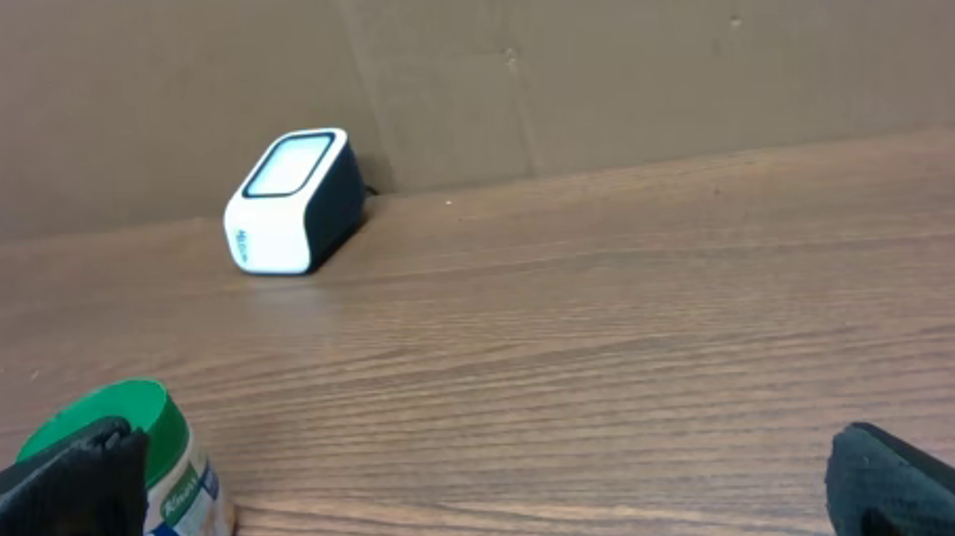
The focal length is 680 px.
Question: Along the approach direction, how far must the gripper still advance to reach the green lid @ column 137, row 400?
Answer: Something like 17.4 cm.

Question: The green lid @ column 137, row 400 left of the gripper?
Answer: yep

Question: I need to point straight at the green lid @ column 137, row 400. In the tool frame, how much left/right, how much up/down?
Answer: It's 17.0 cm left and 14.1 cm down.

